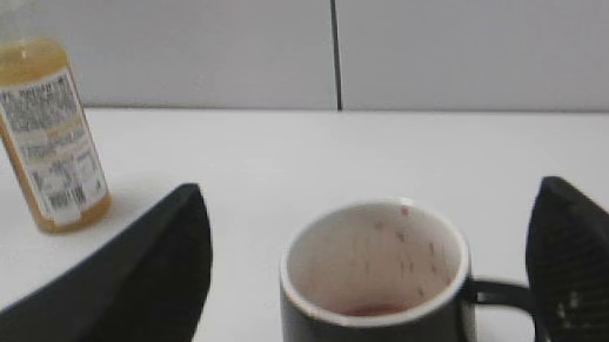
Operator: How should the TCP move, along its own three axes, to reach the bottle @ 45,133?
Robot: Left by 202 mm, down by 92 mm and forward by 234 mm.
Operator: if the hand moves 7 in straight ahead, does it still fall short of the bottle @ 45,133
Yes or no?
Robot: Yes.
